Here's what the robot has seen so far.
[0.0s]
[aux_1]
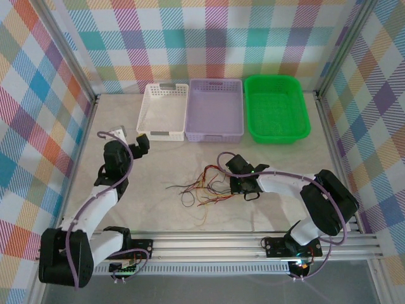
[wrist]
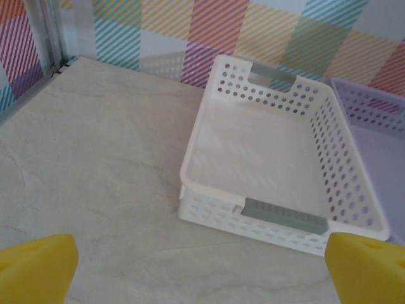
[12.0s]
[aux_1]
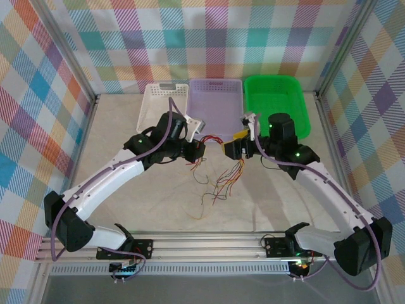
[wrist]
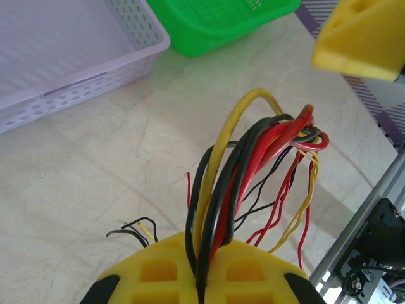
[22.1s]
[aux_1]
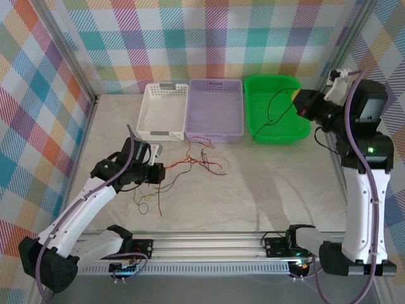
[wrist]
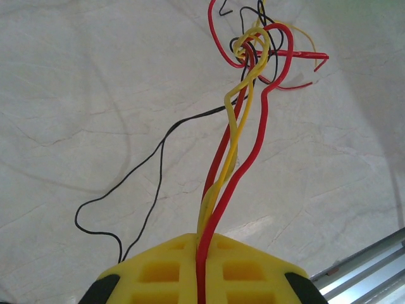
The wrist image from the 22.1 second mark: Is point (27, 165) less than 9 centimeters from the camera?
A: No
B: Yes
A: No
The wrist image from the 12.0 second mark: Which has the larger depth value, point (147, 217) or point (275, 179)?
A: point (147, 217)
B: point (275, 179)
B: point (275, 179)
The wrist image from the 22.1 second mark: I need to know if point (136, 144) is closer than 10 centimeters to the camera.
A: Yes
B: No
B: No
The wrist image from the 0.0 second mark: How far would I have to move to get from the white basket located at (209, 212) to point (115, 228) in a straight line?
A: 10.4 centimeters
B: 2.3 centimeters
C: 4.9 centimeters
A: 10.4 centimeters
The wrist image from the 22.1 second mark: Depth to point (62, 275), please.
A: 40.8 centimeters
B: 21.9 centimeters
B: 21.9 centimeters
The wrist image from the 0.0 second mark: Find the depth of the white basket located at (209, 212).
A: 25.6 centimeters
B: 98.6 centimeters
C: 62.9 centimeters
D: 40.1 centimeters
A: 25.6 centimeters
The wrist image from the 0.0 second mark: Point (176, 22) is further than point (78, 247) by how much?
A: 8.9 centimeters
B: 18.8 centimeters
B: 18.8 centimeters
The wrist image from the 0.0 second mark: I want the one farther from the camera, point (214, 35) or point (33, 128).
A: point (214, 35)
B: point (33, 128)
A: point (214, 35)
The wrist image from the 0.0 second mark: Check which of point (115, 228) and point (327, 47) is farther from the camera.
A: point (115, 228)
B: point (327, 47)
B: point (327, 47)
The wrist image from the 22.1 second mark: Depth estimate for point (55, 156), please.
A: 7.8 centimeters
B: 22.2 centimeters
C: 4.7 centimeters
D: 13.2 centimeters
B: 22.2 centimeters
